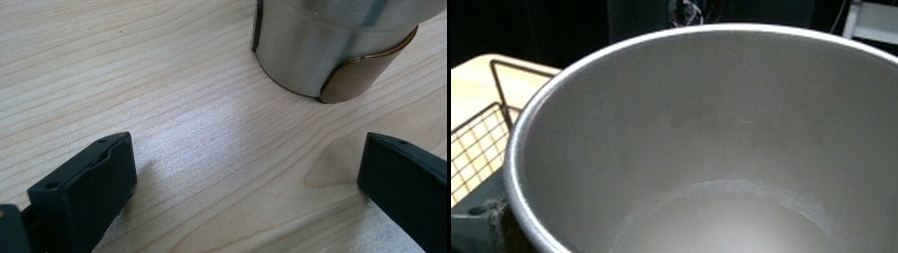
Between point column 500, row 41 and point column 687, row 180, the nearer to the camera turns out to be point column 687, row 180.
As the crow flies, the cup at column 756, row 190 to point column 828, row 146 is 33 mm.
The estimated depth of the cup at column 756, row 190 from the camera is 129 mm.
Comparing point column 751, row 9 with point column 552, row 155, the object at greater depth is point column 751, row 9.
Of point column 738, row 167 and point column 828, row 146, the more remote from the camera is point column 738, row 167.
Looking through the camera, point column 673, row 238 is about 130 mm away.
